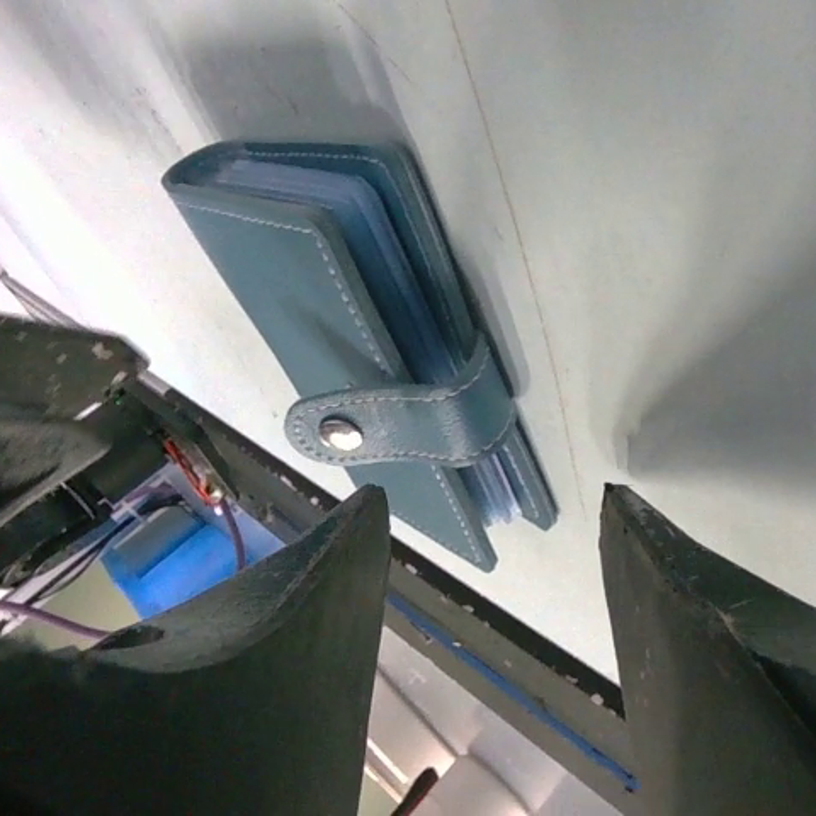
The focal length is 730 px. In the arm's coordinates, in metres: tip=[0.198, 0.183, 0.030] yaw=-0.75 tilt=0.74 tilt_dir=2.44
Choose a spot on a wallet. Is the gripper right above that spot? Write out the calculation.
Wallet: at (308, 216)
Spot straight below the gripper: (560, 432)
Gap right in the image ~ -0.041 m
Gap up in the image ~ 0.049 m
Image right, in the arm's axes = (cos(yaw), sin(yaw)) = (cos(-0.75), sin(-0.75)) = (0.732, -0.682)
Image up, in the arm's axes = (-sin(yaw), cos(yaw)) = (0.682, 0.732)
Move = gap right * image right + gap up * image up = -0.041 * (0.732, -0.682) + 0.049 * (0.682, 0.732) = (0.003, 0.064) m
Goal = tip + move = (0.198, 0.183) + (0.003, 0.064) = (0.201, 0.247) m
Length of the move = sqrt(0.003**2 + 0.064**2) = 0.064 m
Lined up (within 0.02 m)? 0.064 >= 0.02, so no
